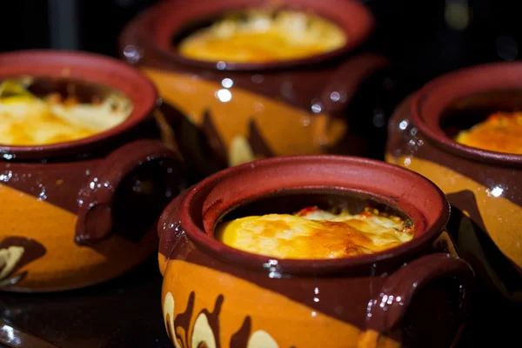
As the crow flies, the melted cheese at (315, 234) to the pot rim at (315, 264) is 4.8 cm.
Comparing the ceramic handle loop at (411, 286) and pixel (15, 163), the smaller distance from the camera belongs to the ceramic handle loop at (411, 286).
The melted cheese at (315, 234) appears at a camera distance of 51.5 cm.
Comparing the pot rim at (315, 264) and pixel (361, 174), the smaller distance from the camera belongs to the pot rim at (315, 264).
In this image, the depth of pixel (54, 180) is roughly 58.4 cm.
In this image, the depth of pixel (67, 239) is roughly 58.9 cm.
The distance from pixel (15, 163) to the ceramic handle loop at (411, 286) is 22.4 cm.
